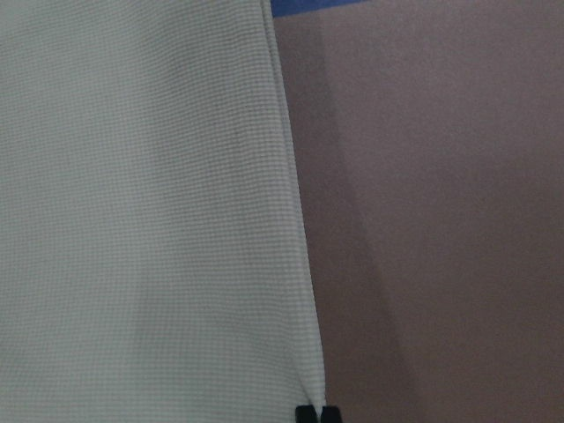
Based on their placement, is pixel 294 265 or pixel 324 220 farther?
pixel 324 220

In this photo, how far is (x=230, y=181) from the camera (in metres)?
0.17

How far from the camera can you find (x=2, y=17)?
8.31 inches

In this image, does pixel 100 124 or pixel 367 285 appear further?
pixel 100 124

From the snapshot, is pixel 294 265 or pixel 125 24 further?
pixel 125 24

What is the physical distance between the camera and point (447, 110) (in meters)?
0.17

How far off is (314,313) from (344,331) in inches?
1.04

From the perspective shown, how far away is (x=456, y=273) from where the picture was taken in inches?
6.50

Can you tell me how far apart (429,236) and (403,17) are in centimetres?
9.5

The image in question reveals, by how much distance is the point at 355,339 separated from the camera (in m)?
0.17

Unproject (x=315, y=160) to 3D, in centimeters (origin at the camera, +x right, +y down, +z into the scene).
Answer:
(1.4, -2.2, 17.9)

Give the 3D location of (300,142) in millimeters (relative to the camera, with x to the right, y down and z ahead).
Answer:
(8, -30, 181)

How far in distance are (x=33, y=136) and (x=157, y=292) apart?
10.2 cm

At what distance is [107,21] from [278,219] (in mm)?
133

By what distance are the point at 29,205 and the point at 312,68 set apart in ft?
0.50

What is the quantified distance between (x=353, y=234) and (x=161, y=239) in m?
0.09

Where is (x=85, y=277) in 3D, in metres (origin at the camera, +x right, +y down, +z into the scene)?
(-0.094, 0.032, 0.193)

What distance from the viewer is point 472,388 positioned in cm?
16.1

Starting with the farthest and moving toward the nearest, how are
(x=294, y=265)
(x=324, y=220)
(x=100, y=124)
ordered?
(x=100, y=124)
(x=324, y=220)
(x=294, y=265)

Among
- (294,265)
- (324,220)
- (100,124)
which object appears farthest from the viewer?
(100,124)

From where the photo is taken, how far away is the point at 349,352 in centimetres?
17.2

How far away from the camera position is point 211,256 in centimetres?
17.8

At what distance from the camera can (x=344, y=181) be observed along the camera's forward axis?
0.18 m
